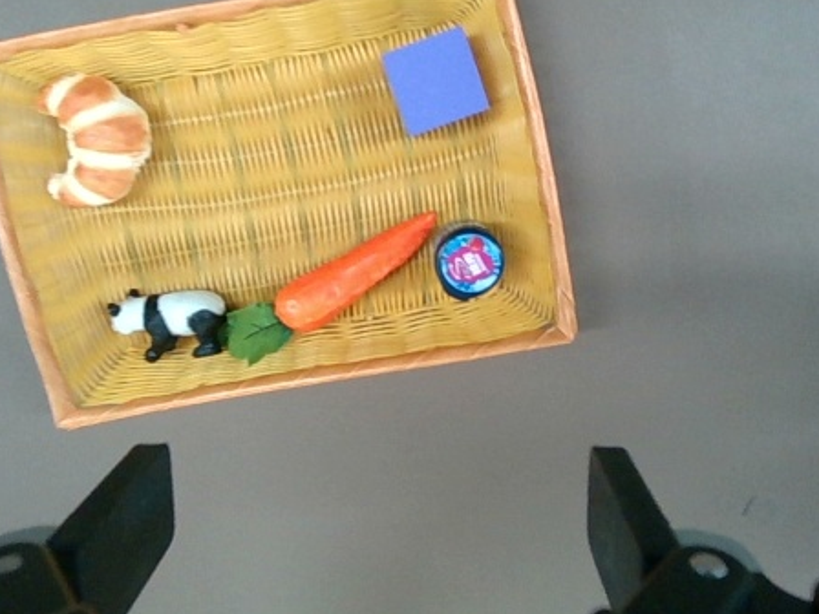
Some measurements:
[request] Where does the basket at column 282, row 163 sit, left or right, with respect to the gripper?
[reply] left
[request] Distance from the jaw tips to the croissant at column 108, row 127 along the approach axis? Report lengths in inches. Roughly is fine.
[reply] 14
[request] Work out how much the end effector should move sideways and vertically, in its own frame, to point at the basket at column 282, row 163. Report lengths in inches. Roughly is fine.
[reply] left by 4; up by 3
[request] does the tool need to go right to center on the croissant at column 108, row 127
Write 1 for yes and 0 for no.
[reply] 0
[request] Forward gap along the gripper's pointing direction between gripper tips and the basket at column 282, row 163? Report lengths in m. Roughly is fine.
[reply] 0.40
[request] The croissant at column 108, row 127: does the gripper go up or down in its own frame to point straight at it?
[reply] up
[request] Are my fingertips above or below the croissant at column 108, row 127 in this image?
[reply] below
